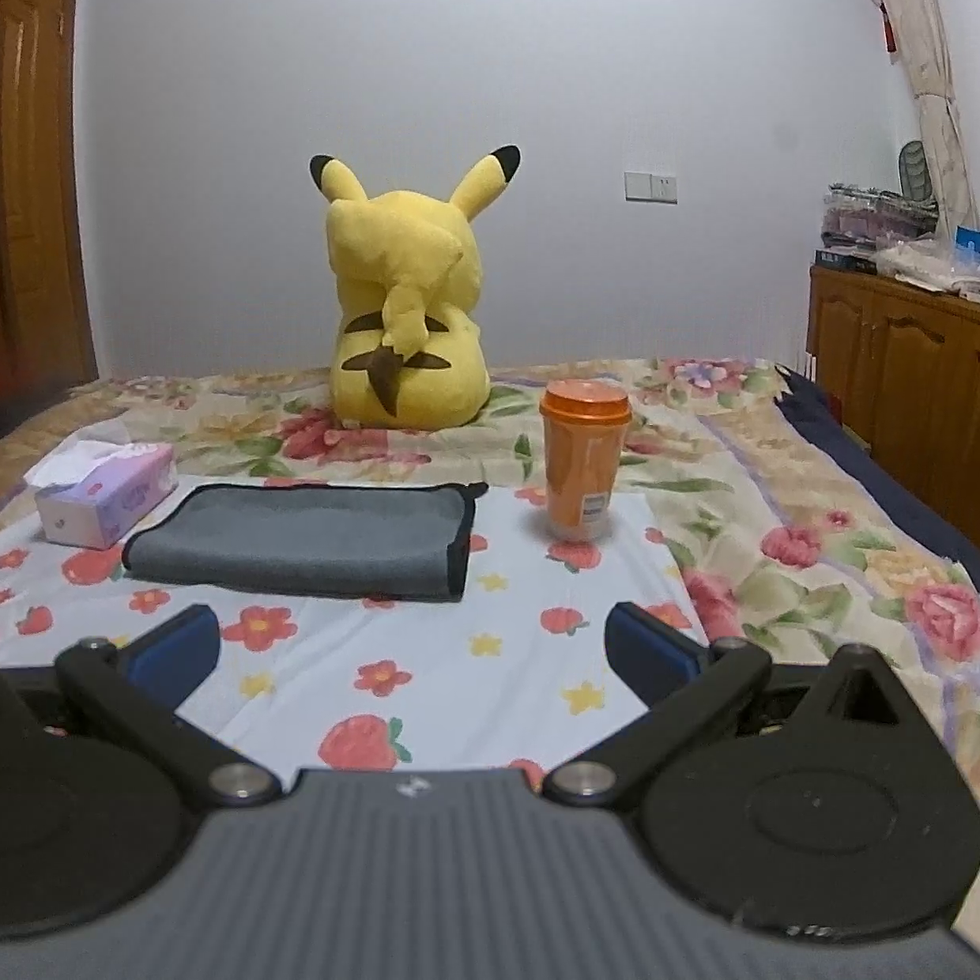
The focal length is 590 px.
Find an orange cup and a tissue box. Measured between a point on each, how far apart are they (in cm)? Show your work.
Orange cup: pixel (586, 414), depth ≈ 47.0 cm
Tissue box: pixel (89, 514), depth ≈ 50.6 cm
Difference in the image plane ≈ 46.7 cm
Depth difference = 50.6 − 47.0 = 3.6 cm
Distance = √(difference in the image plane² + depth difference²) = √(46.7² + 3.6²) = 46.8 cm
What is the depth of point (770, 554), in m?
0.51
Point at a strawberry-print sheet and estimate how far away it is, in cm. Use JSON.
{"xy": [498, 678], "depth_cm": 36.4}
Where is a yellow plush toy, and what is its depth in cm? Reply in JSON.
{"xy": [410, 364], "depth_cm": 81.4}
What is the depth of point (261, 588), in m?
0.47
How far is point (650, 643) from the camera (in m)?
0.11
